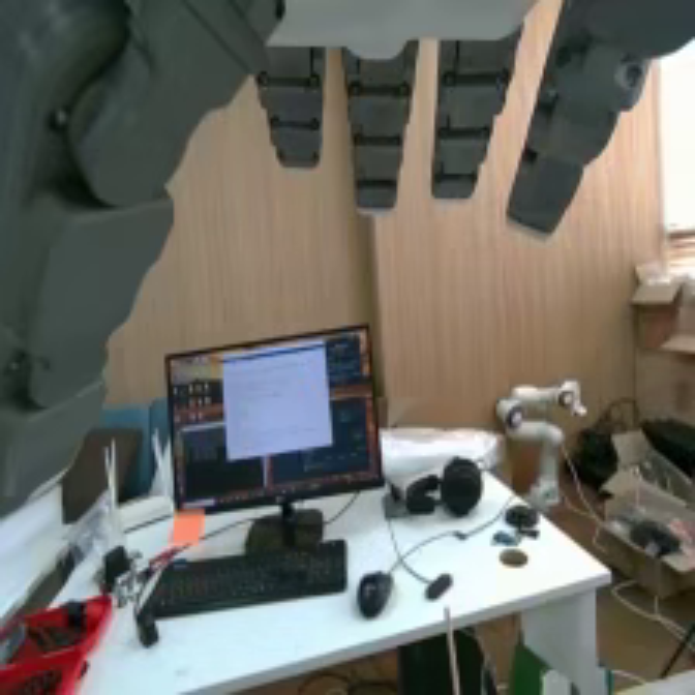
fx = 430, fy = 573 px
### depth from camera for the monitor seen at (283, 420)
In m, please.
It's 1.09 m away.

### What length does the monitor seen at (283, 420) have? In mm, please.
Around 525 mm long.

